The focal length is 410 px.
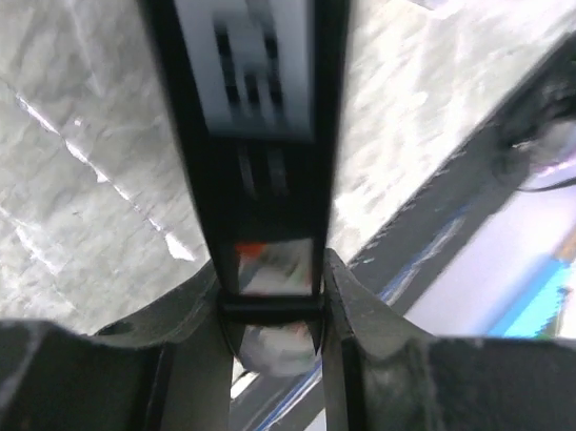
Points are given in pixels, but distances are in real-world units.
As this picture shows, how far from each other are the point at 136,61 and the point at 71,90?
0.03 meters

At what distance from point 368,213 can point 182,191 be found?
5.63 inches

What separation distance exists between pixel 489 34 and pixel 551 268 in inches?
18.73

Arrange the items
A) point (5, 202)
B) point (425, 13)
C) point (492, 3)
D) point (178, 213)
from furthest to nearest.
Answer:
point (492, 3) → point (425, 13) → point (178, 213) → point (5, 202)

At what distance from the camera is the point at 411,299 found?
380mm

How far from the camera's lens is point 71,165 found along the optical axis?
0.16 metres

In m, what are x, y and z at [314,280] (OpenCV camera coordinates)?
(0.006, 0.015, 0.097)

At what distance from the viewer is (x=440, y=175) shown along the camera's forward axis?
1.073ft

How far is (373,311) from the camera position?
3.45 inches

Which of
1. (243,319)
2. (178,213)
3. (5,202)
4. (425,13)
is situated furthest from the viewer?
(425,13)

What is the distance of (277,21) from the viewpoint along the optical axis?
4.9 cm

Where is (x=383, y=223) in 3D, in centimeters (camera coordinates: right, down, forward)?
(7.2, 0.6, 30.9)

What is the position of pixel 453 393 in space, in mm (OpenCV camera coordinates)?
(13, 14, 31)

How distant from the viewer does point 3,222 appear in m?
0.16

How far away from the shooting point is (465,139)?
0.33 metres

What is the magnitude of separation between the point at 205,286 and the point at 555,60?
1.300 feet

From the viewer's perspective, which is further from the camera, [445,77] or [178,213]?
[445,77]

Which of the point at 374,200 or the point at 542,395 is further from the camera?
the point at 374,200

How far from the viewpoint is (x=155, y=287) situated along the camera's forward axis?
0.694 feet

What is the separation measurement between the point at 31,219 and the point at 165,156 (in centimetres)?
5.8

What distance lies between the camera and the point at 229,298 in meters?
0.10

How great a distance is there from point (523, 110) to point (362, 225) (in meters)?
0.19
